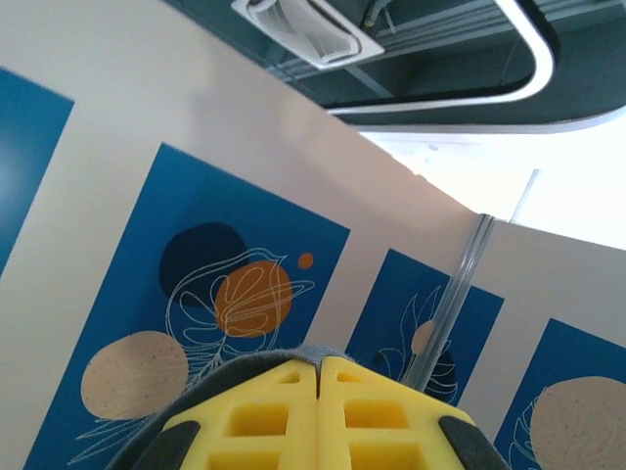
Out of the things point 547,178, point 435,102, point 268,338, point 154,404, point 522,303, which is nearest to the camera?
point 154,404

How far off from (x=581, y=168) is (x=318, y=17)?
2237mm

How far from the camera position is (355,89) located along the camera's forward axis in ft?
13.558

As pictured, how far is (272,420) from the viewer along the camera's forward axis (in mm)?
74

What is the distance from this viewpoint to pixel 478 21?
7.501 feet

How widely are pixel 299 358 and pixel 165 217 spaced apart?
1.934 feet

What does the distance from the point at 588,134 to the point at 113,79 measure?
2662 millimetres

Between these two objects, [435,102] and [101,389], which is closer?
[101,389]

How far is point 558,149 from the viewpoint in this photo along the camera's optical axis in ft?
8.642

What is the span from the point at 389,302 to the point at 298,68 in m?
3.902

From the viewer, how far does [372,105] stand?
3.461m

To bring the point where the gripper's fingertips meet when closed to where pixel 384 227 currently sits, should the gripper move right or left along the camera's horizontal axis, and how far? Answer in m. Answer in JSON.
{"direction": "right", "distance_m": 0.160}

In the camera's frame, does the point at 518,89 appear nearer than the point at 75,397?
No

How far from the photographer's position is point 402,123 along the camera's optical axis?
355.3 centimetres

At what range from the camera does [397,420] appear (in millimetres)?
71

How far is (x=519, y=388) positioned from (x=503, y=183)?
9.774 feet

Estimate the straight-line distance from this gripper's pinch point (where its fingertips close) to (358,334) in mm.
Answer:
842

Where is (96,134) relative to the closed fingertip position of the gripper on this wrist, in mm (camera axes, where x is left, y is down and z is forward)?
(315, -179, 456)

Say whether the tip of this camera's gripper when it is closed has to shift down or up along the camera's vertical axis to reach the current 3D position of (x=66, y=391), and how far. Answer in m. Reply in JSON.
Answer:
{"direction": "down", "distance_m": 0.215}

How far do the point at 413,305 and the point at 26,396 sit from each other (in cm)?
80.2

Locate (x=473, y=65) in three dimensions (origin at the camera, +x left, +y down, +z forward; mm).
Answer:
(-1302, -1374, 3099)

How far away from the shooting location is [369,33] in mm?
2783

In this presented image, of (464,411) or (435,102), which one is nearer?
(464,411)

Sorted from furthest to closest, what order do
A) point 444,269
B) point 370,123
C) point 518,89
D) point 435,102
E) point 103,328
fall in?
point 370,123 > point 435,102 > point 518,89 > point 444,269 > point 103,328

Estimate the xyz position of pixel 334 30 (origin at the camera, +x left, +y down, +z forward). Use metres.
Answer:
(-0.148, -1.474, 2.770)

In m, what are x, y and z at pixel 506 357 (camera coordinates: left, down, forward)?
(-0.449, 0.287, 0.889)

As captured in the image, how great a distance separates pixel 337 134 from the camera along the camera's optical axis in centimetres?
75.6
